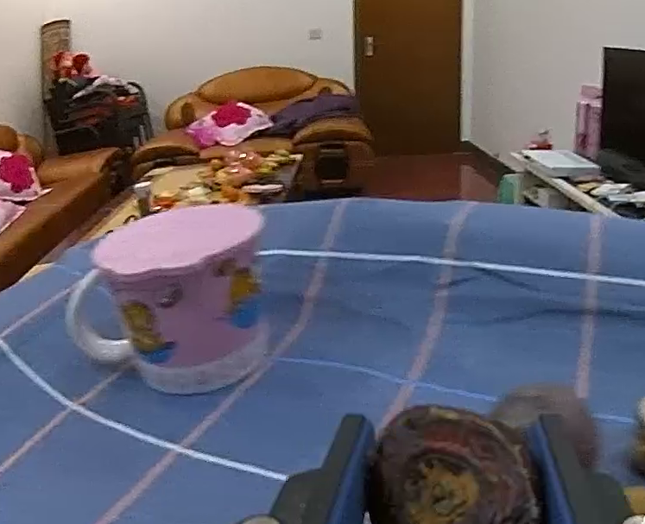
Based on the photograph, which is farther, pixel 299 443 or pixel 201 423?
pixel 201 423

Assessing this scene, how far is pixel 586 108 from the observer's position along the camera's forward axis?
2.044 meters

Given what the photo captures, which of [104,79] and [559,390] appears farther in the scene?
[104,79]

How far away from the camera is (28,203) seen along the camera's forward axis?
2.589 metres

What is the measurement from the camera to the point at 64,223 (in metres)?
2.522

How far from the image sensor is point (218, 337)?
0.287 metres

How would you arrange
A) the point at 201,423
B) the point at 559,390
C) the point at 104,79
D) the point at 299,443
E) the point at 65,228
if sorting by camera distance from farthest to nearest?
1. the point at 104,79
2. the point at 65,228
3. the point at 201,423
4. the point at 299,443
5. the point at 559,390

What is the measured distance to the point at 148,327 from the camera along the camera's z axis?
27.8 centimetres

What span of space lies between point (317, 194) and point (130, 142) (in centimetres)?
158.4

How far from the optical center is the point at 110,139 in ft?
12.112

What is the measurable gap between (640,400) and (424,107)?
169.64 inches

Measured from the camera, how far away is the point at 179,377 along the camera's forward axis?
0.290 metres

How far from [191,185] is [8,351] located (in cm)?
179.3

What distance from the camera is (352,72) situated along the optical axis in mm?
4122

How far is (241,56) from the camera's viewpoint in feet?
13.204

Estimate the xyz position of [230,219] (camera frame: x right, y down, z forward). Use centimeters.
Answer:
(-5.6, -2.5, 31.2)

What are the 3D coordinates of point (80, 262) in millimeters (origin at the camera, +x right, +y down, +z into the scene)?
(-207, -2, 416)

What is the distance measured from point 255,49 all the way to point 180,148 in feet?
4.199

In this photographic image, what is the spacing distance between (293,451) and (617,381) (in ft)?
0.572

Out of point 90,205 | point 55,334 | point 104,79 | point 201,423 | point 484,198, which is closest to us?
point 201,423

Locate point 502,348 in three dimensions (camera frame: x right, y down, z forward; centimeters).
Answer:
(10.1, 4.9, 28.5)

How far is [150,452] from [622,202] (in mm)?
1711

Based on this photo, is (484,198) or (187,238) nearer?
(187,238)
